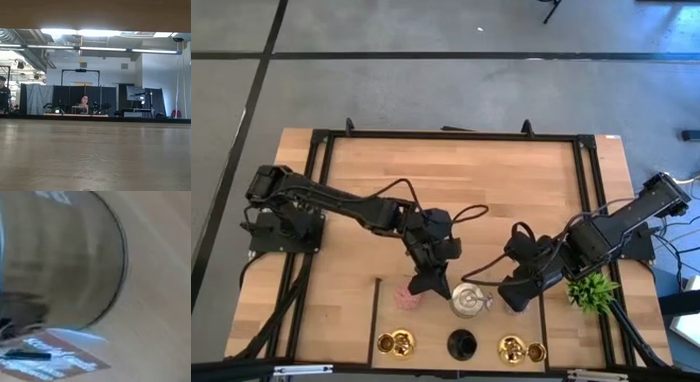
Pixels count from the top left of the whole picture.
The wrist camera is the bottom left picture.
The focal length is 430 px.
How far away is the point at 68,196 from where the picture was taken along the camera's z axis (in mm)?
178

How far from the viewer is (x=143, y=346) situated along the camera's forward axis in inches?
7.98

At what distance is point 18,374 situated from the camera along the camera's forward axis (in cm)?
16.0

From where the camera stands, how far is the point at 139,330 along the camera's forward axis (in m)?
0.204

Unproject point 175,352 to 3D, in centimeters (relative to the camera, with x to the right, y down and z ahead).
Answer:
(3.8, 3.1, 19.5)

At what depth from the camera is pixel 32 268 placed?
0.479ft

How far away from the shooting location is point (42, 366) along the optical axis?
0.160 metres

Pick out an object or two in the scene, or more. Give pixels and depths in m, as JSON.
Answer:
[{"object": "paper tag", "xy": [33, 354], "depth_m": 0.150}]

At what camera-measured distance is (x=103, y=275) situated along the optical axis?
19.2 cm

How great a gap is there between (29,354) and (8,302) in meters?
0.021

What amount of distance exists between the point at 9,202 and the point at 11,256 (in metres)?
0.017

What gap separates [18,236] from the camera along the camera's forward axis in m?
0.141

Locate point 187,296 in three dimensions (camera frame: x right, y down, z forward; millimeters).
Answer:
(43, 4, 193)
